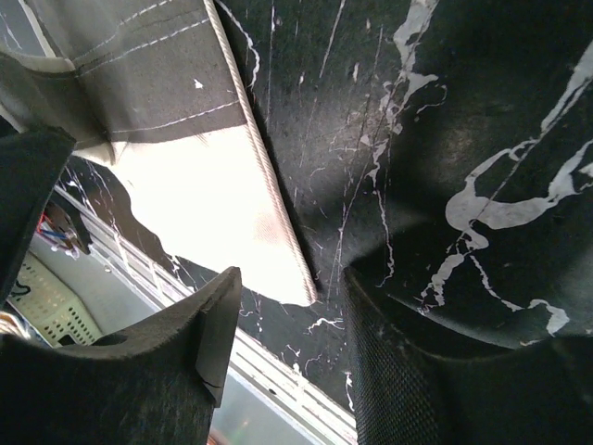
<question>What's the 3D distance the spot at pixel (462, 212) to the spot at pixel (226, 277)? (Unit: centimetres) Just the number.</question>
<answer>7.8</answer>
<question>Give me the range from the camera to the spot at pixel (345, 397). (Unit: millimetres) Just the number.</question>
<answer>222</answer>
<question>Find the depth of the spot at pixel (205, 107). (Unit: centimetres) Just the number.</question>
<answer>14.1</answer>
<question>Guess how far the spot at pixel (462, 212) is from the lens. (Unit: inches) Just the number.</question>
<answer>4.0</answer>
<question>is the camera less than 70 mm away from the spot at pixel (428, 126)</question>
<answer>No</answer>
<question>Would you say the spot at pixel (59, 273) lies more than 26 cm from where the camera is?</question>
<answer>Yes</answer>
